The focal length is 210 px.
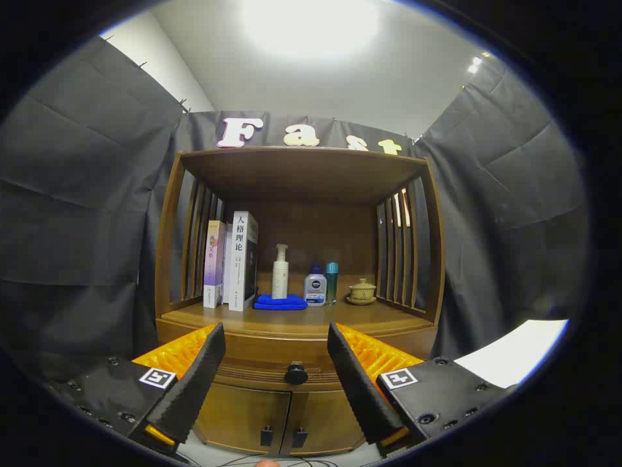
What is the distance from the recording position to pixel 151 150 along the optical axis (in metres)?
0.87

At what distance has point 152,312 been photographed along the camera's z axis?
0.69 meters

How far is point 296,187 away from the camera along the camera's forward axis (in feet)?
1.97

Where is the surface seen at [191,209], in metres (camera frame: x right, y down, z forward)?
(-0.286, -0.071, 0.453)

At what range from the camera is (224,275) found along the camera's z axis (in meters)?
0.50

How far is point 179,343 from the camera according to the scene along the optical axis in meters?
0.09

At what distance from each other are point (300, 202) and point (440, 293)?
54.4 cm

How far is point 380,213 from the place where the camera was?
719 millimetres

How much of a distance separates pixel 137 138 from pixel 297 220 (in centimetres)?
104.0

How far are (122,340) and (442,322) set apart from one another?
157.9cm

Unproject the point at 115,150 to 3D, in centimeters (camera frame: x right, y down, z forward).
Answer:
(-90.8, -48.5, 60.8)

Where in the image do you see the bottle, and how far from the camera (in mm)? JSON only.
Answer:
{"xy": [280, 271], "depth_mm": 572}

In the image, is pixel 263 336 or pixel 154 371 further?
pixel 263 336

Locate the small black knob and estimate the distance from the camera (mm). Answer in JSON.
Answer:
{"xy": [295, 373], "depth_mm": 261}

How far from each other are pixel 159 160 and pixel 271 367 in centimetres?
128.4

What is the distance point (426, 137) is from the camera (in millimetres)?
1450

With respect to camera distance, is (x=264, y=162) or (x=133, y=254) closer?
(x=264, y=162)

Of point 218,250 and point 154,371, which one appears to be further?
point 218,250

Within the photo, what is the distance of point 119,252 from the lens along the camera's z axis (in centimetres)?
61.3
